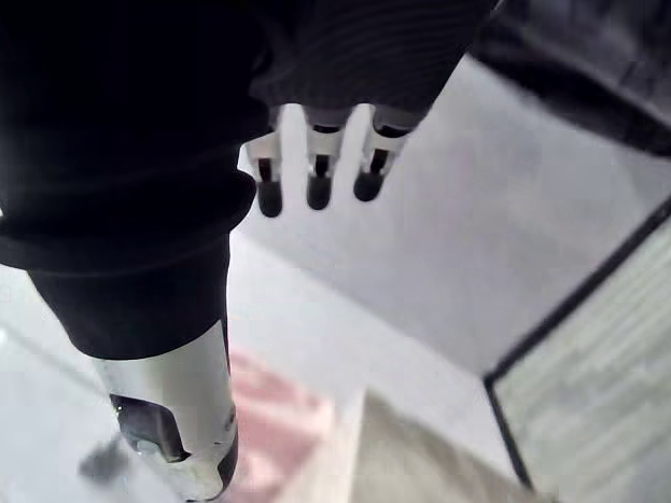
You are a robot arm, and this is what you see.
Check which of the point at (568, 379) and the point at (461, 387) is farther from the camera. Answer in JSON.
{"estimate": "point at (461, 387)"}
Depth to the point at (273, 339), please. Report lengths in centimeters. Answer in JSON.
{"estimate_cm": 88.4}
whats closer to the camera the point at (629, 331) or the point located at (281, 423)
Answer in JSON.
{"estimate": "point located at (281, 423)"}
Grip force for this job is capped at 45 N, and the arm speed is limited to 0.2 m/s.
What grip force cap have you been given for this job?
45 N
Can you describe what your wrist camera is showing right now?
A robotic hand with a black covering and pale, dark-tipped fingers fills the upper left of the view. Behind it are plain white and grey surfaces, with something pinkish-red and something beige at the bottom. On the right, a pale streaked area is bordered by a dark strip.
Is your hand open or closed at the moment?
It looks open
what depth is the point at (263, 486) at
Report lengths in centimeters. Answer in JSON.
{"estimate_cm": 56.6}
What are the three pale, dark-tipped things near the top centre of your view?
Fingers of the robotic hand
